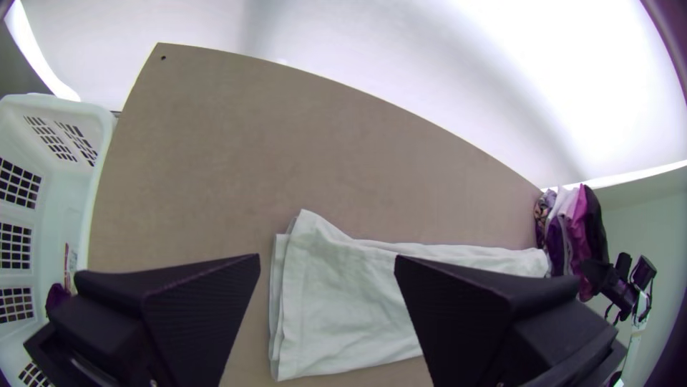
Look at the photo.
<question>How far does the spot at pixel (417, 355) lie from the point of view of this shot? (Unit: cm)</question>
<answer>29.9 cm</answer>
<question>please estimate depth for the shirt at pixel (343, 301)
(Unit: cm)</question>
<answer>26.5 cm</answer>
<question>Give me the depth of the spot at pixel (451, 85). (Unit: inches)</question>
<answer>14.7 in</answer>
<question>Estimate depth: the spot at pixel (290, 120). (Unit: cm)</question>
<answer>28.2 cm</answer>
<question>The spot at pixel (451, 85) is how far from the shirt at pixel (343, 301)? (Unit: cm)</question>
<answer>39.8 cm</answer>
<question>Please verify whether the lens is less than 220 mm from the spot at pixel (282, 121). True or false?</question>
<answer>False</answer>
